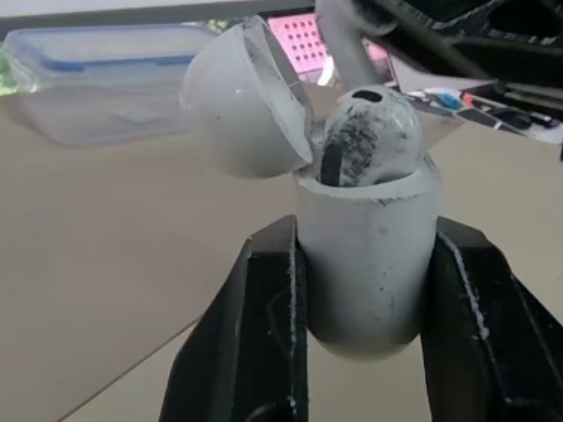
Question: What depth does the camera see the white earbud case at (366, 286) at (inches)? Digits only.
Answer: 3.1

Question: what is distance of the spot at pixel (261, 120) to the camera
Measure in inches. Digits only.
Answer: 2.8

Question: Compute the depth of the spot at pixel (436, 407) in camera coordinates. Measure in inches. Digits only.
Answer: 3.0

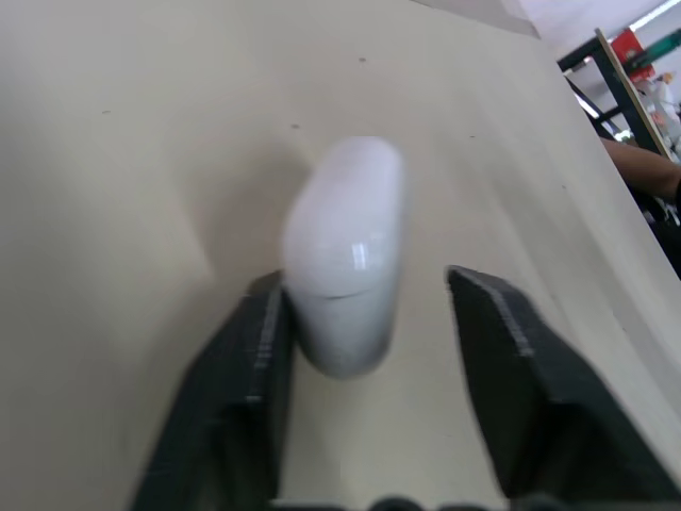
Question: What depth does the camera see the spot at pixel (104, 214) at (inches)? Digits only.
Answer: 3.4

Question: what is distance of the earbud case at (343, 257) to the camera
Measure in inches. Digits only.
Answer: 3.0

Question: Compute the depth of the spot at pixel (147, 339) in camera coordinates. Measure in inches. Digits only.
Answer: 3.2

